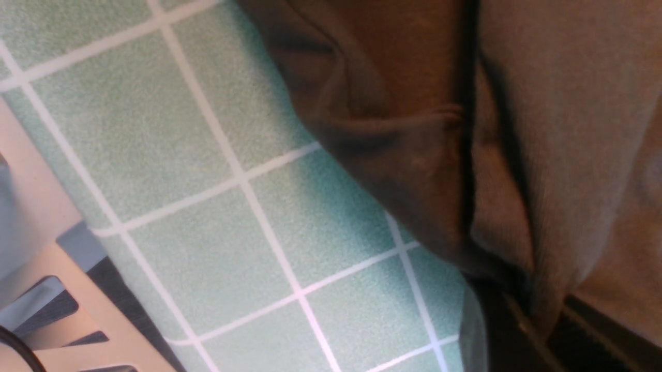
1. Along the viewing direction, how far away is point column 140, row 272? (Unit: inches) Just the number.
6.0
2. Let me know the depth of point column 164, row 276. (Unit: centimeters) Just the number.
15.4
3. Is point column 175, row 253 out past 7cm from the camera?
yes
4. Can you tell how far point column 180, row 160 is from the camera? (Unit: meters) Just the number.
0.140
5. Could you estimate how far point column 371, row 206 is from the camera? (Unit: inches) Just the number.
6.1
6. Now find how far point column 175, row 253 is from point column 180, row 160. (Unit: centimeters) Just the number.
3.2
